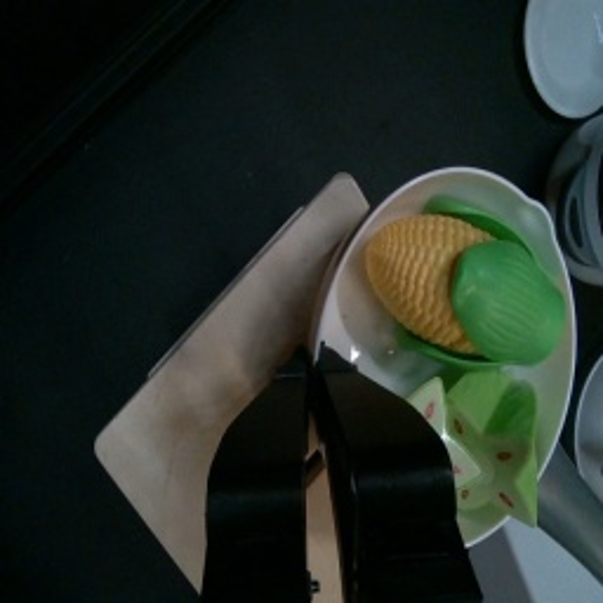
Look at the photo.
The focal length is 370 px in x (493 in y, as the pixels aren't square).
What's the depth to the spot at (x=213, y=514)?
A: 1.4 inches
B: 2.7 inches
B: 2.7 inches

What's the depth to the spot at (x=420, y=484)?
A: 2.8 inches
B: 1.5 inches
A: 2.8 inches

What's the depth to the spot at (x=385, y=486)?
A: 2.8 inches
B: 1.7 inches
A: 2.8 inches

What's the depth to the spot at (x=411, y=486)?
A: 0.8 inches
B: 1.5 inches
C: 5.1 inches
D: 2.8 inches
D: 2.8 inches

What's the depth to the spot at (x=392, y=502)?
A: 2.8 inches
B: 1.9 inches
A: 2.8 inches

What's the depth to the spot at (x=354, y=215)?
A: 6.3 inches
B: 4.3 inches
A: 6.3 inches

